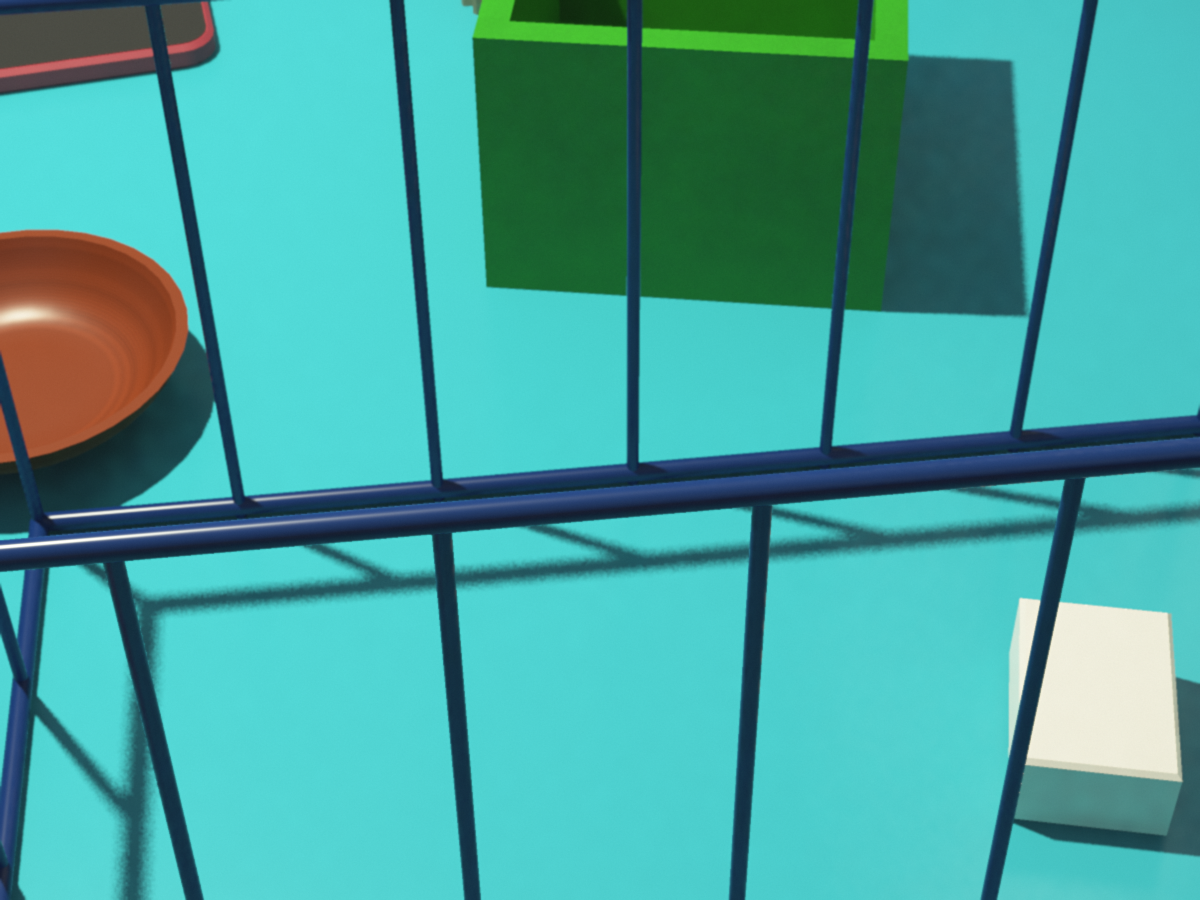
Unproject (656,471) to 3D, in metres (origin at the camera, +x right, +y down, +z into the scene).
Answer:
(0.014, 0.005, 0.511)

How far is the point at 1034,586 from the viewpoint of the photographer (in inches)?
19.24

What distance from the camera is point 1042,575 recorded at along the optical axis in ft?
1.61

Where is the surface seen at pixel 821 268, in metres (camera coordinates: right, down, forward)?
(0.058, -0.047, 0.552)

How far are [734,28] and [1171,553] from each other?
0.22m

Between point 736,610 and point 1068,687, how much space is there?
0.08 metres

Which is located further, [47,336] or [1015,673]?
[47,336]

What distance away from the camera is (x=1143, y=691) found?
1.444 ft

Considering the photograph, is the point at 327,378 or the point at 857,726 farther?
the point at 327,378

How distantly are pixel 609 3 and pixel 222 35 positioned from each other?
0.412 ft

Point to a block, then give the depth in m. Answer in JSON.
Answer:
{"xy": [1100, 719], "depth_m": 0.435}

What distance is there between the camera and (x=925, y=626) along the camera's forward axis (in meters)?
0.48

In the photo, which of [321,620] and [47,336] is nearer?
[321,620]

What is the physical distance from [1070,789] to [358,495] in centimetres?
17.9

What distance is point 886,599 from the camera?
1.595ft

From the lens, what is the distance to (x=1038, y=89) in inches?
24.97

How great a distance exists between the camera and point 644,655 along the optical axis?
475 millimetres

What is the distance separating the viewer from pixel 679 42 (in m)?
0.51
